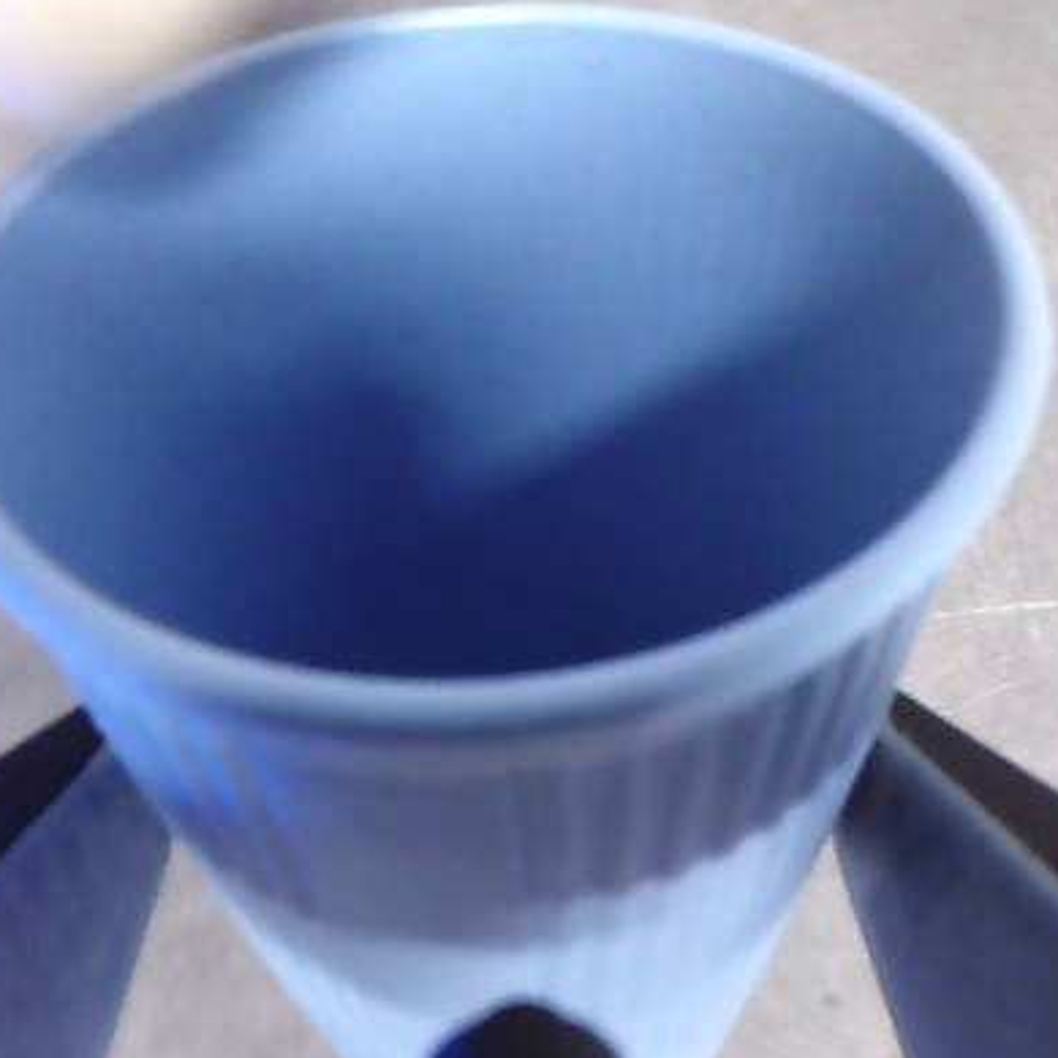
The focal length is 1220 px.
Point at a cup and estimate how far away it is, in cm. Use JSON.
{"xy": [474, 422], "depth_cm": 13.6}
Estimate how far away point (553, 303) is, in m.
0.126
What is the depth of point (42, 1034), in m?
0.097
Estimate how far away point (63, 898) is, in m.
0.099
